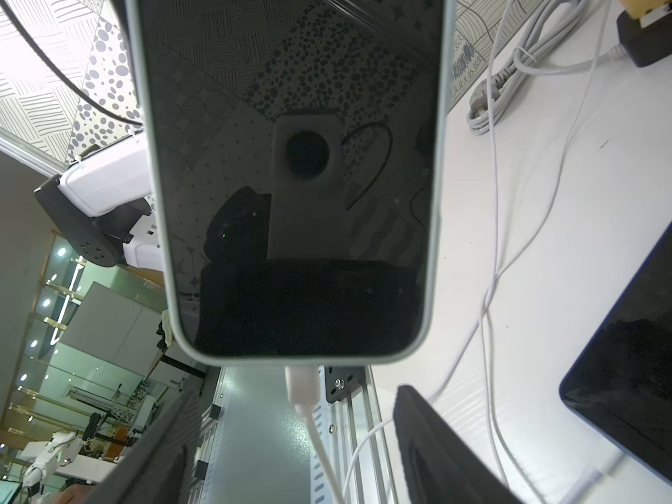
Prompt: Gripper needs to go left or right to reach the phone at x=641, y=385? Tell me briefly.
Response: Right, as far as I can tell.

Prompt: Estimate the camera's range to the phone at x=641, y=385. Tell me briefly.
Response: Roughly 17.6cm from the viewpoint.

